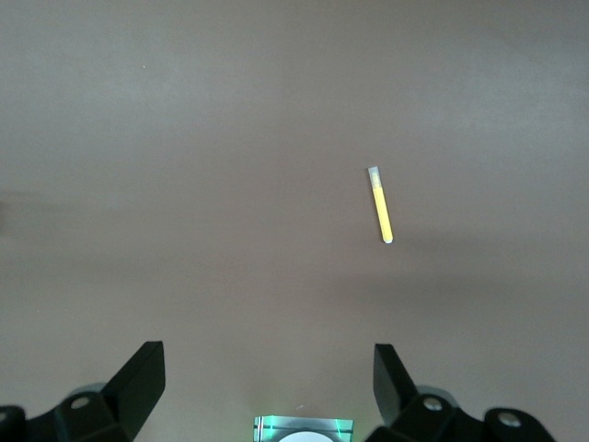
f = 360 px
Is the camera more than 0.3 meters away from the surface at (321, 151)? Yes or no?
yes
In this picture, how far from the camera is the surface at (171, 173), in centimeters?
approx. 58.4 centimeters
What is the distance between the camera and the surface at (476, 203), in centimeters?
approx. 59.7 centimeters
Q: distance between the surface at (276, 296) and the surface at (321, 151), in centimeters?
approx. 26.3 centimeters
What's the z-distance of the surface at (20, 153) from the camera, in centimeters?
approx. 57.5 centimeters
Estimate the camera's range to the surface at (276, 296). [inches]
approx. 24.8 inches
